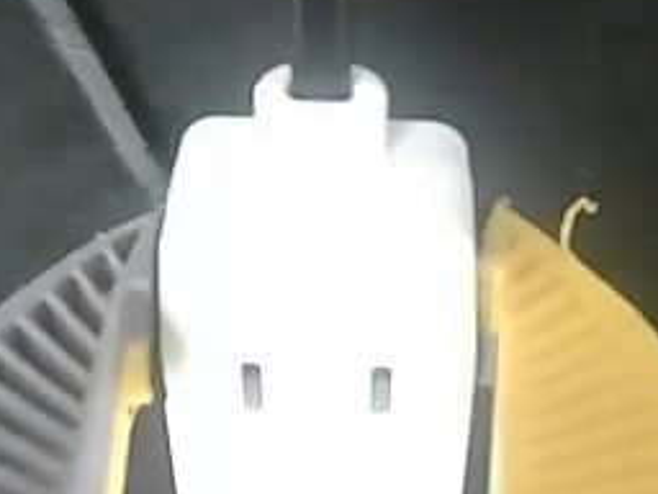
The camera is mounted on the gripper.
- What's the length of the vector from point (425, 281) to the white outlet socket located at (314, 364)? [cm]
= 1.4
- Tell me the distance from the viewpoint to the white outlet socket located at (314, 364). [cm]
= 12.1
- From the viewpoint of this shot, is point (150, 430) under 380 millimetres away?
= yes
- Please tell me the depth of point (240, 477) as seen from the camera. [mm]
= 132
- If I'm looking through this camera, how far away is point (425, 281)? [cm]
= 11.8
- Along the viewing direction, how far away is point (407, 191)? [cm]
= 11.8
